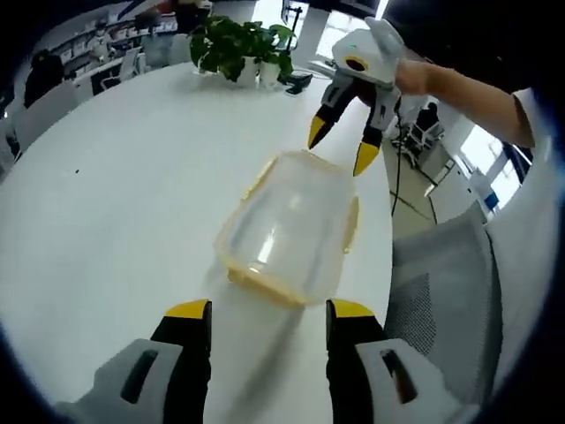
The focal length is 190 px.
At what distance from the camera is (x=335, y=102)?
21.6 centimetres

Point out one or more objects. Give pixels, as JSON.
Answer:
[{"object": "white table", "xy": [115, 203]}]

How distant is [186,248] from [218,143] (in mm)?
213

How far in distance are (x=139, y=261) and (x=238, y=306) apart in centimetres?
12.7

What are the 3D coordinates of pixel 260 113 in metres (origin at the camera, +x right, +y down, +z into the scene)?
(-0.044, -0.262, 0.437)

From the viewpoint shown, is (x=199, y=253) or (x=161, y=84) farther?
(x=161, y=84)

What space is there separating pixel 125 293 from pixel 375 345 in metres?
0.230

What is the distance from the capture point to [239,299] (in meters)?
0.181

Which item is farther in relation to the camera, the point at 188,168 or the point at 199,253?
the point at 188,168

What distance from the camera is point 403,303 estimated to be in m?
0.246

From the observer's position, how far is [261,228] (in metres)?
0.240

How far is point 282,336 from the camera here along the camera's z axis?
0.167 meters

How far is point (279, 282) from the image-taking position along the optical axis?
0.202 meters

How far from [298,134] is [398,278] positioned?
0.373 m

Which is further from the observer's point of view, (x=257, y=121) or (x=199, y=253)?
(x=257, y=121)

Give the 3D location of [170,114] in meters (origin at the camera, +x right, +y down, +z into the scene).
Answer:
(-0.265, -0.246, 0.360)

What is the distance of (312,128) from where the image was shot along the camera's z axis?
246 mm

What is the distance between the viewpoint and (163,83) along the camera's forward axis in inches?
19.75
